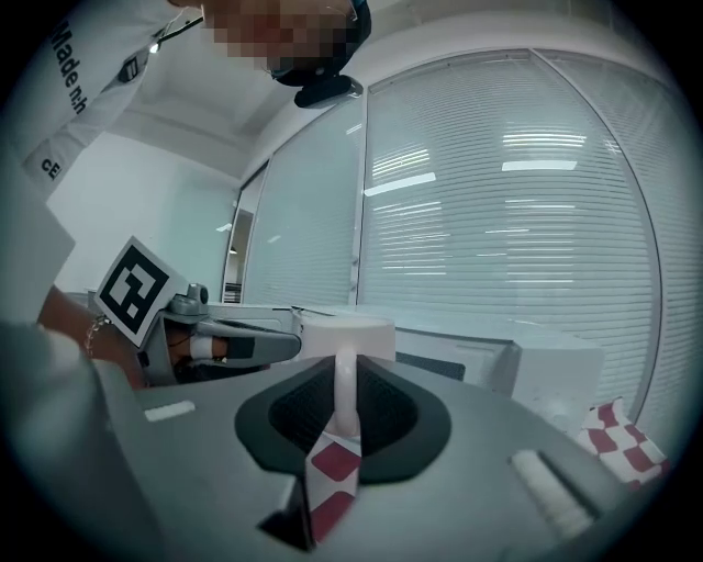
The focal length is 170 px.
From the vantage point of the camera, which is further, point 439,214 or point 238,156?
point 238,156

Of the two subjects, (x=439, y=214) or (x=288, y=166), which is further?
(x=288, y=166)

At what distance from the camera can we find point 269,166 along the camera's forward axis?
1543 millimetres

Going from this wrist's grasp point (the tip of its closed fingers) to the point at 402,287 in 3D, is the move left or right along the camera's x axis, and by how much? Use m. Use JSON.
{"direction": "right", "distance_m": 0.200}

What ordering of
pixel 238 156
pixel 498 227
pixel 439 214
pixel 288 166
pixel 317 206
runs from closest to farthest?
pixel 498 227, pixel 439 214, pixel 317 206, pixel 288 166, pixel 238 156

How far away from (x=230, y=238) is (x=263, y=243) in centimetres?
135.6

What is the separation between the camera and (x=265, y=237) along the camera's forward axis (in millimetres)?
1329

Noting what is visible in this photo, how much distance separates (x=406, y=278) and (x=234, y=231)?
8.579 feet

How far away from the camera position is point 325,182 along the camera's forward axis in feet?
3.130

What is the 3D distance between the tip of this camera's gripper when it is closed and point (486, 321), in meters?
0.554

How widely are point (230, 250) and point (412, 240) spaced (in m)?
2.571

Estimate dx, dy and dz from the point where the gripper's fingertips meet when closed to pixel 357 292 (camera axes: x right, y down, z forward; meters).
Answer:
(0.027, 0.007, 0.619)

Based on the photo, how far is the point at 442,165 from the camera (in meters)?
0.551

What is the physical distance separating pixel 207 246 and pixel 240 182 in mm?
1166

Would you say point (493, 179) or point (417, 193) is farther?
point (417, 193)

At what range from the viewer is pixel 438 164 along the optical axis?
56.0 centimetres

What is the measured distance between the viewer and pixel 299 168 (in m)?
1.161

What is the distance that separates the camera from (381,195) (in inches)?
28.23

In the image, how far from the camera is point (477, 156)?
18.15 inches

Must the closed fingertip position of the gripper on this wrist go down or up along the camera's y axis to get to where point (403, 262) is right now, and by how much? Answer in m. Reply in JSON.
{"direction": "up", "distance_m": 0.116}

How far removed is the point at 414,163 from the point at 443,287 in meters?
0.554

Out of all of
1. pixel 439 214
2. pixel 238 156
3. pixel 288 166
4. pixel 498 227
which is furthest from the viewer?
pixel 238 156

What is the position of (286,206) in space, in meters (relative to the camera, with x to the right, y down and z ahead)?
(-0.523, -0.564, 1.187)

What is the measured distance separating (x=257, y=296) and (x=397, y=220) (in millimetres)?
1259

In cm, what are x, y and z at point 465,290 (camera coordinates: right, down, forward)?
(37.5, 3.8, 49.2)

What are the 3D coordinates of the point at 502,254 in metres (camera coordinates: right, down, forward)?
(0.480, -0.080, 0.423)

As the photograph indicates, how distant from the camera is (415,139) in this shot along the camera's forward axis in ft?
2.040
